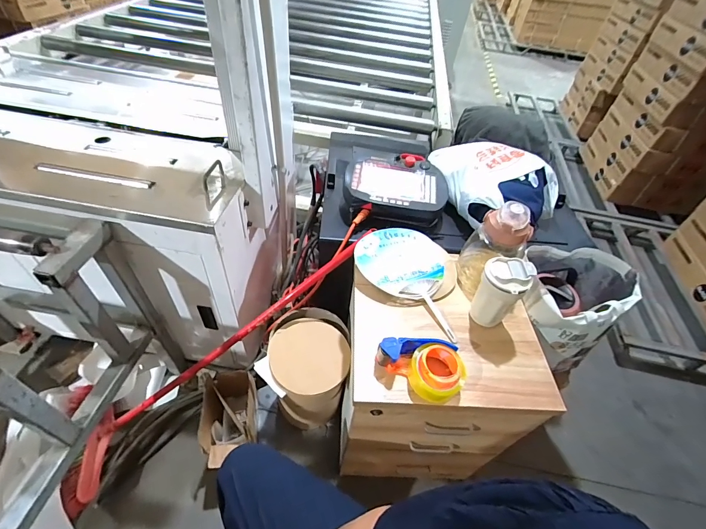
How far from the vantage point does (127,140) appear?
0.879 m

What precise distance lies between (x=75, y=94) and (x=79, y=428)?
0.939m

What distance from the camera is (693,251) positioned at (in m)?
1.657

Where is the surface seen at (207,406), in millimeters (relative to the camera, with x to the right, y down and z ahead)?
(-393, 386, 933)

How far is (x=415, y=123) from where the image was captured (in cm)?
111.5

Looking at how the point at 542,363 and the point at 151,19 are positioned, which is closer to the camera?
the point at 542,363

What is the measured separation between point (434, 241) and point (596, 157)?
1.832m

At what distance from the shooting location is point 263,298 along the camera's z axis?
1.198 m

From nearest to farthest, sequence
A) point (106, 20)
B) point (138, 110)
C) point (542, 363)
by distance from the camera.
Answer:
1. point (542, 363)
2. point (138, 110)
3. point (106, 20)

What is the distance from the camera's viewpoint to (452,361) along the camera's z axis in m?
0.652

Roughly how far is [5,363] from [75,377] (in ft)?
0.873

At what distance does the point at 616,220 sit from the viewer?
195.2 cm

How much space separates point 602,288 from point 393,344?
0.638 metres

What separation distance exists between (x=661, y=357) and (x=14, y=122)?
2424 mm

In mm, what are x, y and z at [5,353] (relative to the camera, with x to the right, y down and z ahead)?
(-1156, 298, 1149)

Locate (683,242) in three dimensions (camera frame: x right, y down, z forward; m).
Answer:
(1.643, -0.108, 1.712)

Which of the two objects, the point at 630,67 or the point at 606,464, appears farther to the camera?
the point at 630,67

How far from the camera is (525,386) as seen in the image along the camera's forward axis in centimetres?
67.9

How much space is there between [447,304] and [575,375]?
93.6cm

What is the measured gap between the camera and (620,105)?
6.498 feet

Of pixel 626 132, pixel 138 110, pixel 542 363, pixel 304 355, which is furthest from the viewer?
pixel 626 132

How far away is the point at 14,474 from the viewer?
90.5 cm

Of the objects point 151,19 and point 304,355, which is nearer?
point 304,355
